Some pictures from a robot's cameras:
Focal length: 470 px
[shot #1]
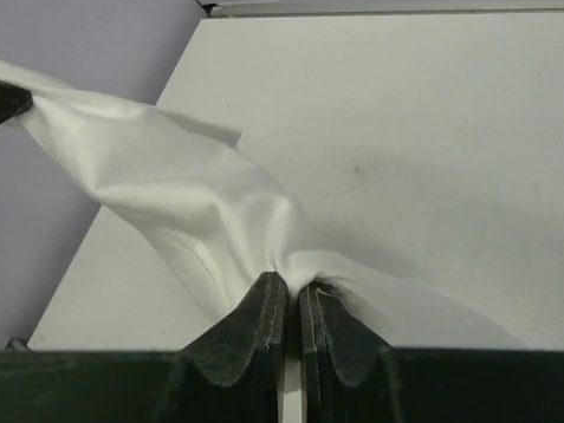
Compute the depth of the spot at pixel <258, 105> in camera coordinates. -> 75.1 centimetres
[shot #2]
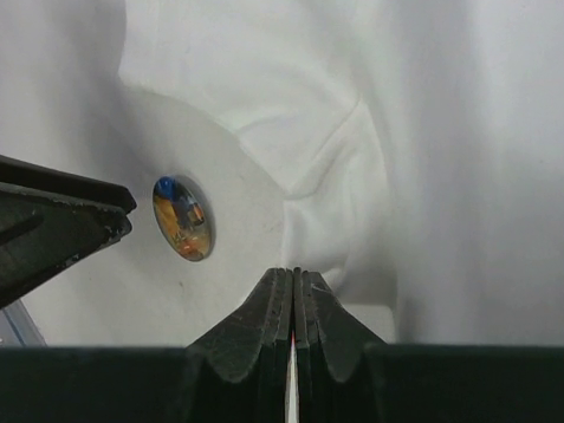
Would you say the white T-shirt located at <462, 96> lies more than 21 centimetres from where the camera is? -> no
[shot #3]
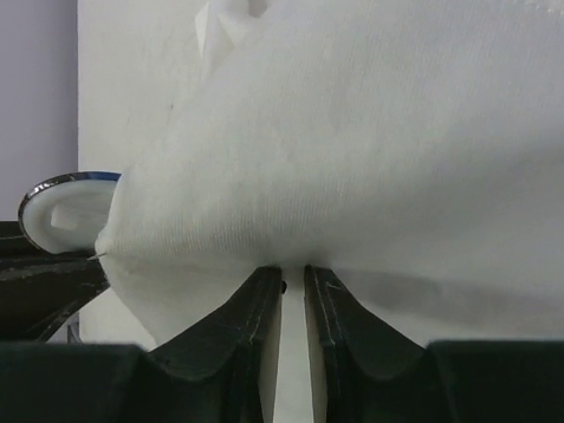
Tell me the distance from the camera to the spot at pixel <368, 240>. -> 14.5 centimetres
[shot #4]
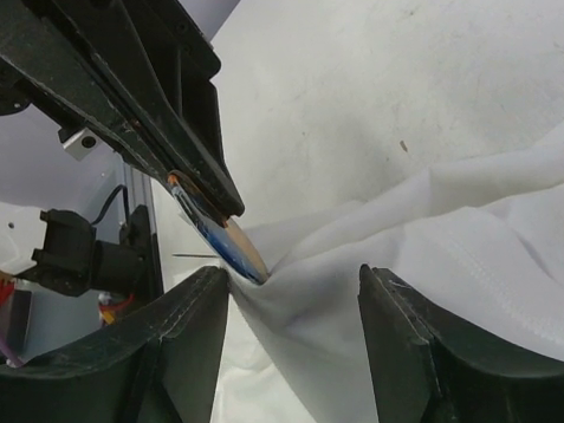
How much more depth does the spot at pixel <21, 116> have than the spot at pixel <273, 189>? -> 27.6 centimetres
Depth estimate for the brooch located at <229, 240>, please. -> 13.8 centimetres
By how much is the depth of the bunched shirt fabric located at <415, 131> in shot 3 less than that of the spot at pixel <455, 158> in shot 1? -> 40.8 centimetres
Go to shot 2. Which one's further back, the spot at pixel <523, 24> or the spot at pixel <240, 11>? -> the spot at pixel <240, 11>
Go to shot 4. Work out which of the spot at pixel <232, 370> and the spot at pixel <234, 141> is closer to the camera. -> the spot at pixel <232, 370>
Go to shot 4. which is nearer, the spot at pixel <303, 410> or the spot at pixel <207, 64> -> the spot at pixel <207, 64>
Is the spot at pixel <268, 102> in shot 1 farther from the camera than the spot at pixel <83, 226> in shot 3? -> yes
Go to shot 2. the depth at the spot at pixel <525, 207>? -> 11.0 centimetres
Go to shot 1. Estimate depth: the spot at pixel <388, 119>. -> 61.1 centimetres
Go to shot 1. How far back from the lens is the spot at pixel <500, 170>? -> 50.7 centimetres
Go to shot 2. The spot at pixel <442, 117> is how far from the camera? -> 11.9 centimetres
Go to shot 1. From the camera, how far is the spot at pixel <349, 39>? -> 70.6 centimetres
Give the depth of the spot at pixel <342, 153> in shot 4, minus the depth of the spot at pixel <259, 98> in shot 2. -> 24.2 centimetres
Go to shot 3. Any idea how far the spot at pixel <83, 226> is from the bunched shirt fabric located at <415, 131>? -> 9.8 centimetres
